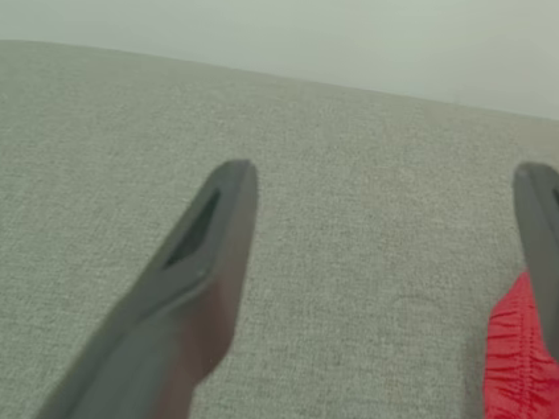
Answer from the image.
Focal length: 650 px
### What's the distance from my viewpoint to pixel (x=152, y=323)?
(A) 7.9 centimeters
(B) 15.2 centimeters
A

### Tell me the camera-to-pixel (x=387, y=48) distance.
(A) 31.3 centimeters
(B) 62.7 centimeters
B

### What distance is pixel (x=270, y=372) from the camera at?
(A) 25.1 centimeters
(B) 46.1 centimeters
A

